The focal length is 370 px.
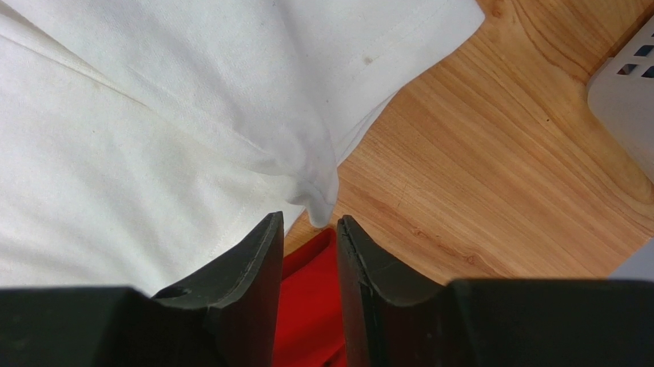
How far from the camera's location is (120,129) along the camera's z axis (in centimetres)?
14.9

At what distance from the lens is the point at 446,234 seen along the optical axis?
23.8cm

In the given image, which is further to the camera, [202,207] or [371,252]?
[202,207]

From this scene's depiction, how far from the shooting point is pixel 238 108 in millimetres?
148

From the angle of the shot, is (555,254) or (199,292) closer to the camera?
(199,292)

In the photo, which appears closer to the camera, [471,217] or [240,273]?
[240,273]

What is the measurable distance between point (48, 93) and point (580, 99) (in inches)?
10.42

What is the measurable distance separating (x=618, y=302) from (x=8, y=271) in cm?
22.0

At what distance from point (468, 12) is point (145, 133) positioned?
0.477ft

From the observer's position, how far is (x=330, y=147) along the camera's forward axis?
17.2cm

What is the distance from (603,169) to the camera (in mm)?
252

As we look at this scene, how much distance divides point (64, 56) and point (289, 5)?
0.283 ft

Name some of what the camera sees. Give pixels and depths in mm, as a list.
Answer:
- little [315, 217]: 185 mm

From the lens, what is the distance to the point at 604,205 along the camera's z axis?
272 mm

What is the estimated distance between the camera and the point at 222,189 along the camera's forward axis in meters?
0.176

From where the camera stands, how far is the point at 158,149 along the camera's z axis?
0.158 m

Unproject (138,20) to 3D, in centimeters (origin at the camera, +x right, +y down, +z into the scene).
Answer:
(-6.8, -5.9, 12.8)

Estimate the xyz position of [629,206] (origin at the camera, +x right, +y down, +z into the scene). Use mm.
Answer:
(224, 17, 281)
